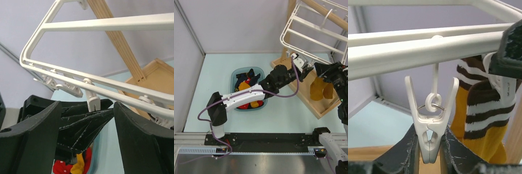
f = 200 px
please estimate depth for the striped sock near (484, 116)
14.6 centimetres.
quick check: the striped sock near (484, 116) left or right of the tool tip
Right.
